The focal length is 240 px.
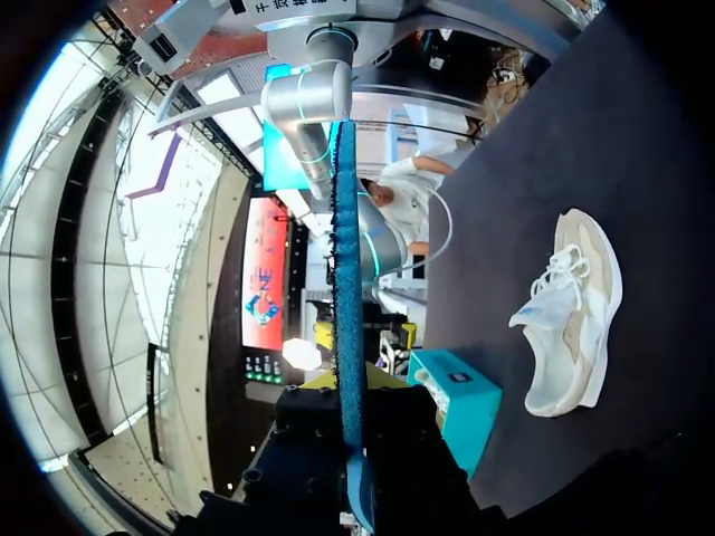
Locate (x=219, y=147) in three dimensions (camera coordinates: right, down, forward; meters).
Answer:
(-3.210, -2.966, 4.341)

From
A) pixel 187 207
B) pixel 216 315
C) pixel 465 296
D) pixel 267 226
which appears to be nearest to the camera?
pixel 465 296

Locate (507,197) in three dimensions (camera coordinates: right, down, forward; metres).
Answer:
(0.353, -0.177, 0.446)

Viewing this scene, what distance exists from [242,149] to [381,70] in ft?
10.254

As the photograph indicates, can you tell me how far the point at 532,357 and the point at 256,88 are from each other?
11.036ft

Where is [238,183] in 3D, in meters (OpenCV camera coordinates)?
(-3.198, -2.456, 5.585)

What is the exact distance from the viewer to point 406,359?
2172mm

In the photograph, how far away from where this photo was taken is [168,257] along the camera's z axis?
375.9cm

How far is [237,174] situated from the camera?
215.51 inches

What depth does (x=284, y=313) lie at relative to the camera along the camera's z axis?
6292 mm

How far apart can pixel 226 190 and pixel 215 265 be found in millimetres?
1942

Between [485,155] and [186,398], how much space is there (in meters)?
6.187

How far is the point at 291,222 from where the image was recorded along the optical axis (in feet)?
22.099

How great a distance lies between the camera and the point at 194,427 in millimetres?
3755

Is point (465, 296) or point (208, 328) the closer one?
point (465, 296)

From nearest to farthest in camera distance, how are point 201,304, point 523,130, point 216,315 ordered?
point 523,130 → point 201,304 → point 216,315

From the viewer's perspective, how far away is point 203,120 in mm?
3193

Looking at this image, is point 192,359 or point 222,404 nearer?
point 192,359

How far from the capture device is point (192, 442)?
11.458 feet

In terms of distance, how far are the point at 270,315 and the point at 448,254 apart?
6154 millimetres

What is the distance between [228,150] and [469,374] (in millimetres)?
6116

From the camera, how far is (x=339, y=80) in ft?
1.099
